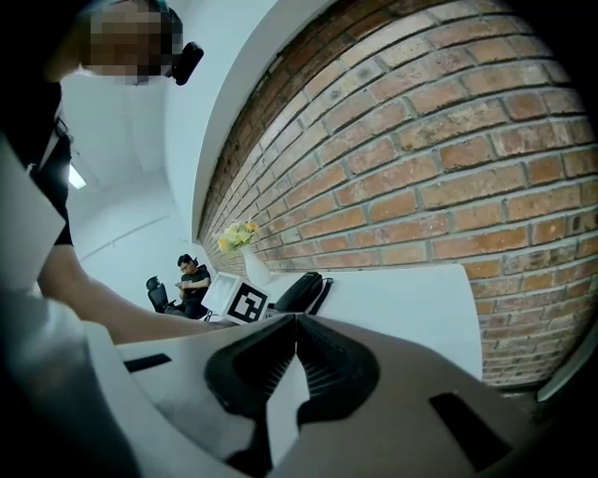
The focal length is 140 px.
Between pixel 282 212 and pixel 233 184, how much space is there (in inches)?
14.73

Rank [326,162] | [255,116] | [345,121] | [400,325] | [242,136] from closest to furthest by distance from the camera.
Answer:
1. [400,325]
2. [345,121]
3. [326,162]
4. [255,116]
5. [242,136]

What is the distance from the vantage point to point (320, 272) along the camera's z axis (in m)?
0.498

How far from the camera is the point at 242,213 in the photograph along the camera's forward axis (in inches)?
28.19

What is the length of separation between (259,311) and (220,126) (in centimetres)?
62.9

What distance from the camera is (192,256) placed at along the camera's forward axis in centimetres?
209.1

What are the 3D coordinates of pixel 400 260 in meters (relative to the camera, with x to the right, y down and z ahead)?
(0.242, 0.052, 0.297)

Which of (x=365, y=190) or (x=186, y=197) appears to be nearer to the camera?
(x=365, y=190)

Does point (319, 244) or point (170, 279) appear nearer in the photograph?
point (319, 244)

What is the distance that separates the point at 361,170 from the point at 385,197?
0.263 feet

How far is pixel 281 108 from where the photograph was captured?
32.6cm

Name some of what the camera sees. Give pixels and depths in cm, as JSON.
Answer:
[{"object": "telephone", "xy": [301, 292], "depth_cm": 31.5}, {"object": "seated person", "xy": [194, 280], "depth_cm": 147.9}]

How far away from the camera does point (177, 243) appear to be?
6.481 feet

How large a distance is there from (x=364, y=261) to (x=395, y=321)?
0.629ft

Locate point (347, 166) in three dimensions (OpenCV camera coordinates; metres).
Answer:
(0.110, -0.170, 0.298)

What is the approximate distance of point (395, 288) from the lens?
257 millimetres

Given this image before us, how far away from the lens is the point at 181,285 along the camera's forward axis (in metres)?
1.305

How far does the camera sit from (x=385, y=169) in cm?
24.7
